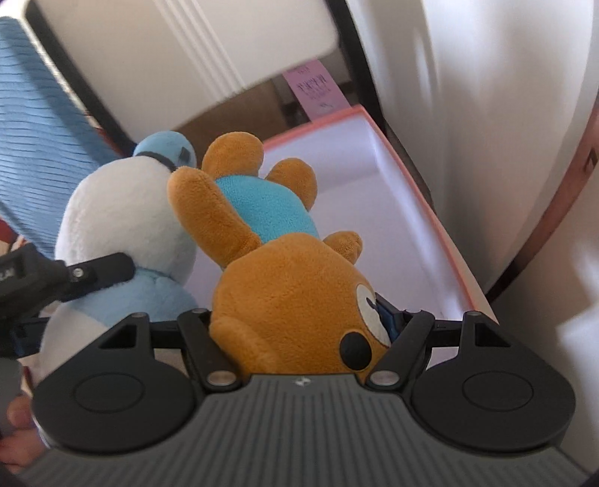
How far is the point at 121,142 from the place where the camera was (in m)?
0.28

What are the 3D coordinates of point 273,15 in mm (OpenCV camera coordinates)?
(-35, -234, 216)

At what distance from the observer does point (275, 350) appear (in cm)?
7.5

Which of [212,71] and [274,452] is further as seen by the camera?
[212,71]

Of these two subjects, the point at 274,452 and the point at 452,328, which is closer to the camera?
the point at 274,452

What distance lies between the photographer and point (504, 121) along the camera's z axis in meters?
0.17

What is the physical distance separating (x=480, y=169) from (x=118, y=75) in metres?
0.42

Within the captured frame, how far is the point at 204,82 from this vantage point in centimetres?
26.1

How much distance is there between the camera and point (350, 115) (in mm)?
280

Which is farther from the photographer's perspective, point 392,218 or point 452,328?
point 392,218

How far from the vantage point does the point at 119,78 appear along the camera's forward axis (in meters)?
0.22

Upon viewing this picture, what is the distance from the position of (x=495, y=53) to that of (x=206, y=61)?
279mm

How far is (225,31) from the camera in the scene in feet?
0.72

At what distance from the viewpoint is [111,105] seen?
243 mm

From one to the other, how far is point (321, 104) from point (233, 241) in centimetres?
87.9

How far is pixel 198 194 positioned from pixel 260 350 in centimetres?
6.7

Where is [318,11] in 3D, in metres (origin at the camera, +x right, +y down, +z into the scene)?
(0.013, -0.244, 0.219)
